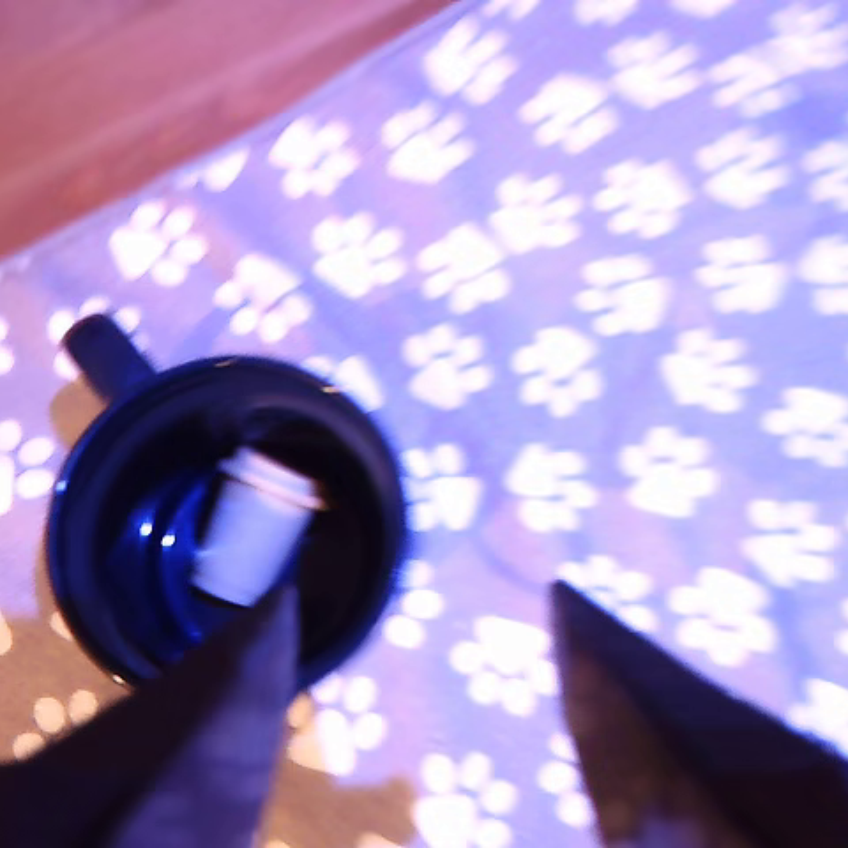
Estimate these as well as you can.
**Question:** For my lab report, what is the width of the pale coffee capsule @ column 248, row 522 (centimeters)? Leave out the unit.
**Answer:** 2.5

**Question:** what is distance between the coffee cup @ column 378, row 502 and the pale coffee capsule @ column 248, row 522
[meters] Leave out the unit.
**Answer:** 0.044

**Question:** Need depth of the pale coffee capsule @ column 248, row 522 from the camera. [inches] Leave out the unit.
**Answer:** 8.4

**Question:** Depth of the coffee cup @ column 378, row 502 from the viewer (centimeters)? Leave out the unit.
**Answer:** 18.7

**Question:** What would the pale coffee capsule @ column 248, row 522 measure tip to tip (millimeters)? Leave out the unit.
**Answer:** 39

